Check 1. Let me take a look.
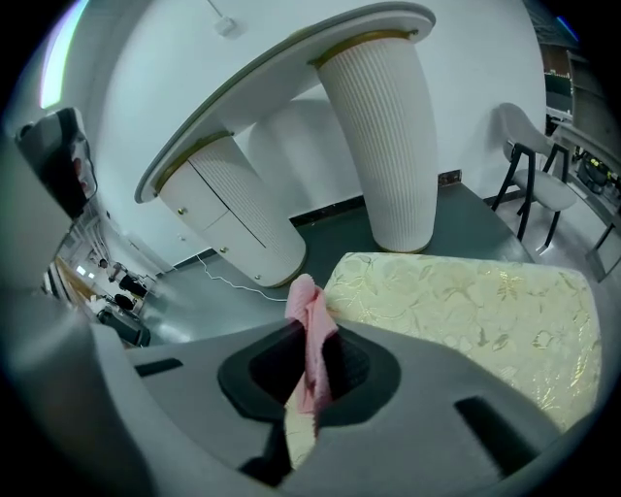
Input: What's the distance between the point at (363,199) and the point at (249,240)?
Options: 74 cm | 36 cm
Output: 74 cm
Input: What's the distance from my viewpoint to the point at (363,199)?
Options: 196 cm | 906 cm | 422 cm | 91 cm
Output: 91 cm
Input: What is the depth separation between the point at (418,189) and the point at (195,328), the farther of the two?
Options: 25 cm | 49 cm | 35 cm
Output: 49 cm
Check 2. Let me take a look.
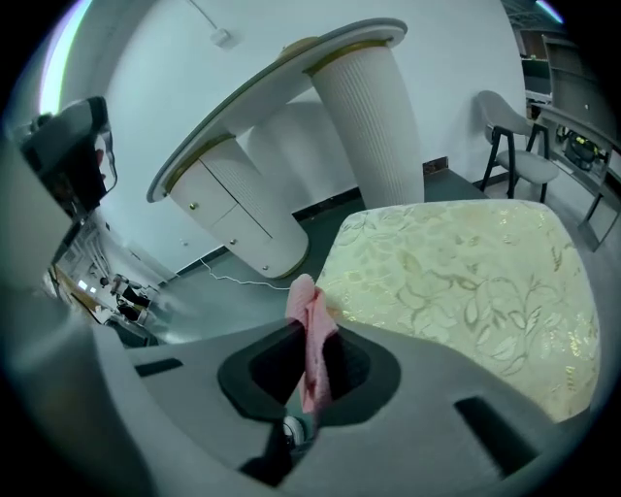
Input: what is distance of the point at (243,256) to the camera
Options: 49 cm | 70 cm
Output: 70 cm
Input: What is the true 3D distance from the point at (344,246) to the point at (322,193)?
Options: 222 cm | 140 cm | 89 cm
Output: 89 cm
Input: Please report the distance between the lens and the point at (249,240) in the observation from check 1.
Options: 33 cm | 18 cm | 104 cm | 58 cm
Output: 58 cm
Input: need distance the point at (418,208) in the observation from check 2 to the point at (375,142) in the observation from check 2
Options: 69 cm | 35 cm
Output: 35 cm
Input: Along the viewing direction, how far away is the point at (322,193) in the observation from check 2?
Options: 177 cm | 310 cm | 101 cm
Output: 101 cm
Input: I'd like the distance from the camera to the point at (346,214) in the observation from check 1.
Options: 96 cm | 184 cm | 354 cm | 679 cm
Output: 96 cm
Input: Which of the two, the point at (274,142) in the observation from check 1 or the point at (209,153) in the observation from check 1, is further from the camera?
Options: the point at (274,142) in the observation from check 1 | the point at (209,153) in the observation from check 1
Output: the point at (274,142) in the observation from check 1
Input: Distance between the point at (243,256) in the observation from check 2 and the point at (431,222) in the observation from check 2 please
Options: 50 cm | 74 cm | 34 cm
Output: 74 cm
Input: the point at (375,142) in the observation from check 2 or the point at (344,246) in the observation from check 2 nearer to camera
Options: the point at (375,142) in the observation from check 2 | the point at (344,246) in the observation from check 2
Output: the point at (344,246) in the observation from check 2
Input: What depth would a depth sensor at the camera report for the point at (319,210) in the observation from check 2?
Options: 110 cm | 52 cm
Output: 110 cm
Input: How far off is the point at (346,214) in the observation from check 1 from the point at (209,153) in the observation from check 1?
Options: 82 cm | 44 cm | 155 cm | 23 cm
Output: 82 cm
